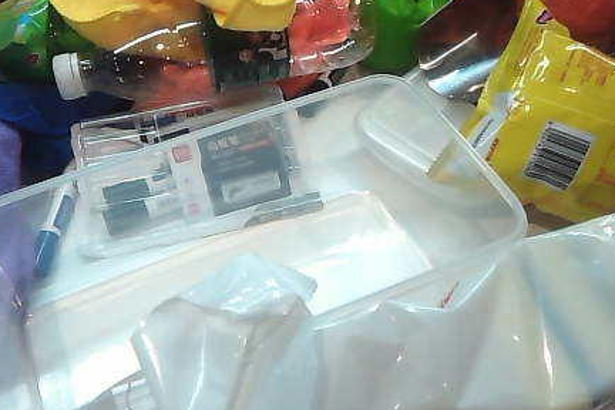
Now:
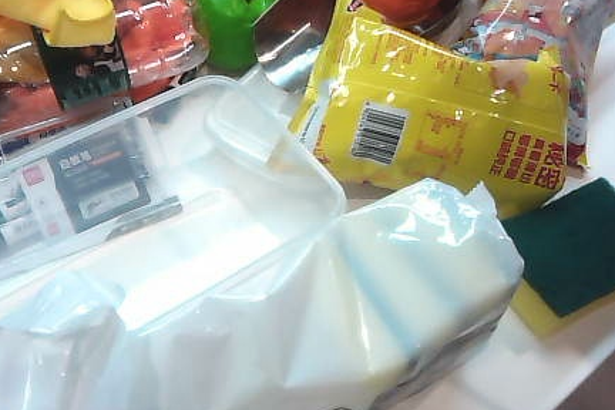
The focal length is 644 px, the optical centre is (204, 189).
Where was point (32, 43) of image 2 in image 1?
[199, 22]
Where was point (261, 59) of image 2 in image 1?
[423, 63]
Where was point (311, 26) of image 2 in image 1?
[478, 35]
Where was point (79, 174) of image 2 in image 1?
[224, 158]
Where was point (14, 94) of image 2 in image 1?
[170, 72]
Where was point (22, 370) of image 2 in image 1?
[196, 345]
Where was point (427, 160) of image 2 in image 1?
[607, 190]
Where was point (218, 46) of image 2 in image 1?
[379, 45]
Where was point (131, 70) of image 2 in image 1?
[291, 60]
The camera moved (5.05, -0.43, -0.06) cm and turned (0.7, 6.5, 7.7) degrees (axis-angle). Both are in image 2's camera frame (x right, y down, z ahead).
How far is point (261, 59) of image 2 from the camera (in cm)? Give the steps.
In image 1: (423, 63)
Lens distortion: small
With the camera's turn undone = (423, 63) rotated by (-0.7, -6.5, -7.7) degrees = (326, 52)
Parallax in x = 326 − 261 = 65 px
Pixels from centre = 326 − 204 = 122 px
Depth = (focal length × move right − pixels from centre × move ahead) ÷ parallax = (644 × 5.05 − 122 × (-0.06)) ÷ 65 = (3252.2 − (-7.32)) ÷ 65 = 3259.52 ÷ 65 = 50.1 cm
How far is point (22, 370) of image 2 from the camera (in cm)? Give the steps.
In image 1: (196, 345)
Lens distortion: small
With the camera's turn undone = (196, 345) rotated by (-0.7, -6.5, -7.7) degrees = (144, 359)
Parallax in x = 144 − 22 = 122 px
Pixels from centre = 144 − 204 = -60 px
Depth = (focal length × move right − pixels from centre × move ahead) ÷ parallax = (644 × 5.05 − (-60) × (-0.06)) ÷ 122 = (3252.2 − 3.6) ÷ 122 = 3248.6 ÷ 122 = 26.6 cm
